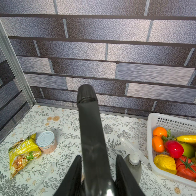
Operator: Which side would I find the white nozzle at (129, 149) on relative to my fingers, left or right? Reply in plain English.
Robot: That's right.
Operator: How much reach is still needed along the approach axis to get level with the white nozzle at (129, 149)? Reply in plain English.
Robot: Looks like 6.3 inches.
